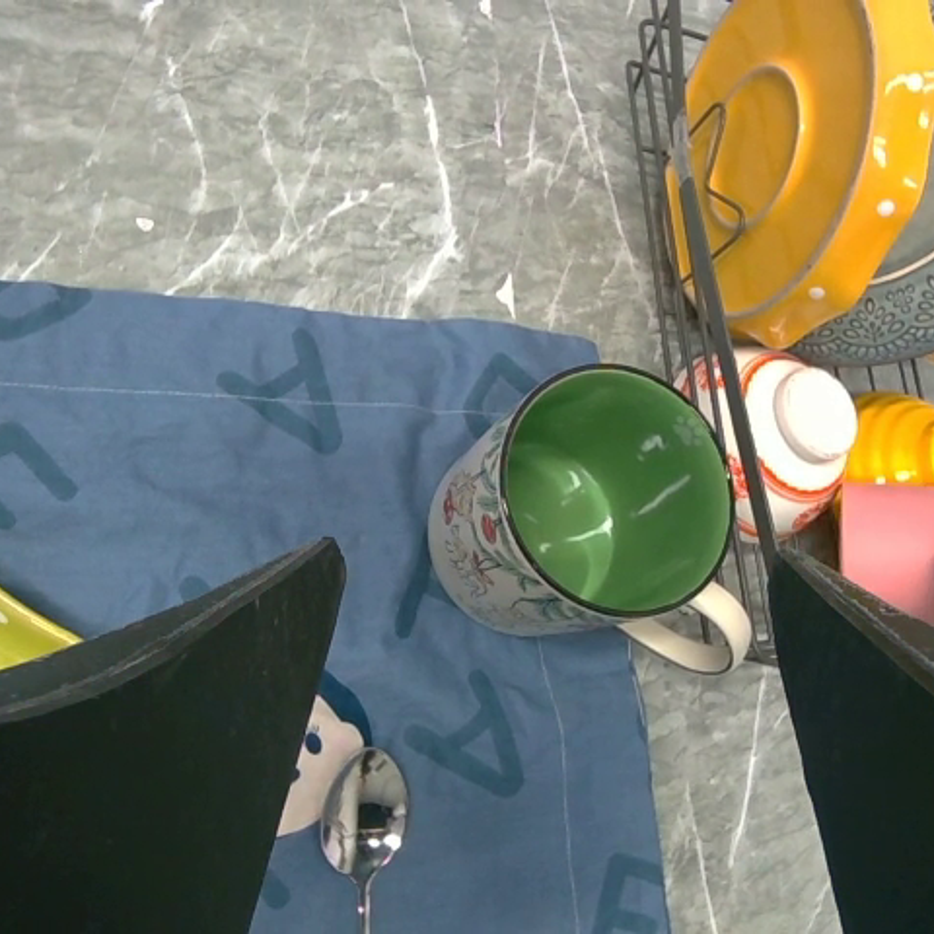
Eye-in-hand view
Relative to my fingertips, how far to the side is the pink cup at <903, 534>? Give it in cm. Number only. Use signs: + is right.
16.1
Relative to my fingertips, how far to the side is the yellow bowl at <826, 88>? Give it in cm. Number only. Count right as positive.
11.1
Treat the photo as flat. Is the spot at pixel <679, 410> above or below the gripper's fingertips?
above
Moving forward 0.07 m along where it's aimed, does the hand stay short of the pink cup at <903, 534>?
yep
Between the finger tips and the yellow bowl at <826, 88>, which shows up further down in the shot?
the finger tips
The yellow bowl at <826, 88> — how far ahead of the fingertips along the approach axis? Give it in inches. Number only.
10.6
